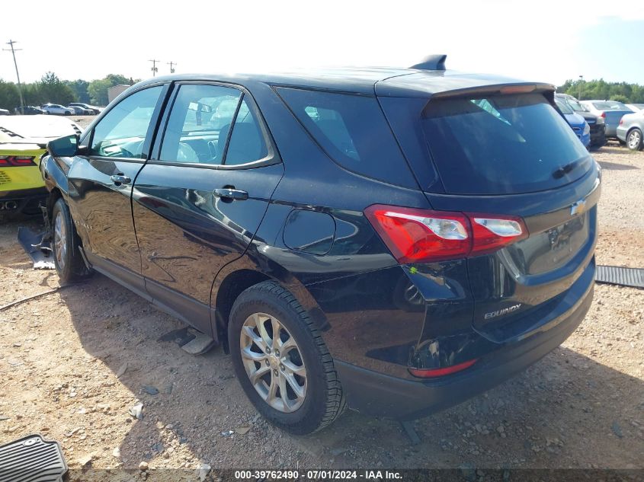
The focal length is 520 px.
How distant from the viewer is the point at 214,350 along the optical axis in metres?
3.61

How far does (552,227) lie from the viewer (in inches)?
88.0

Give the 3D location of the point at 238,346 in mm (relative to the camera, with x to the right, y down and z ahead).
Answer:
(-456, 576, 2809)

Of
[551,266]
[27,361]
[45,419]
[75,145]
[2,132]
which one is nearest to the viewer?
[551,266]

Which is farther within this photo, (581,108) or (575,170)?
(581,108)

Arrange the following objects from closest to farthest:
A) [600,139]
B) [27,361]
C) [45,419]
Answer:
1. [45,419]
2. [27,361]
3. [600,139]

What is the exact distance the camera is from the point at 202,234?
2.80 m

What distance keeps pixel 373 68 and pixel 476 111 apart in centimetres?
79

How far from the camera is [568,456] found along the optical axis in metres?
2.53

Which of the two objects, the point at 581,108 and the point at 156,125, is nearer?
the point at 156,125

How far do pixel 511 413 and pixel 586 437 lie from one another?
37 centimetres

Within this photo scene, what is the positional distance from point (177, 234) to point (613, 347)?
297 centimetres

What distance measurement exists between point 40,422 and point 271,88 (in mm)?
2244

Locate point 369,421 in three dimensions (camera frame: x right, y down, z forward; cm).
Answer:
(26, 98, 281)

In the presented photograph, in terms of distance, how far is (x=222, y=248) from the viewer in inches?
106

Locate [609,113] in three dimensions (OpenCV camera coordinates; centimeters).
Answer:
(939, -416, 1688)

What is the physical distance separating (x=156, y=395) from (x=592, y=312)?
10.6ft

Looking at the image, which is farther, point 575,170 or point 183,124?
point 183,124

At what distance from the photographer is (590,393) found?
9.91 feet

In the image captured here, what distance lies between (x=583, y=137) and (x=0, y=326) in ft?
40.2

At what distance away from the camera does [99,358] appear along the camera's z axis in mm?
3547

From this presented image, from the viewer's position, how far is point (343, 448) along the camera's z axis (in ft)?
8.58

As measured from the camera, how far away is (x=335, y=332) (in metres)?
2.24
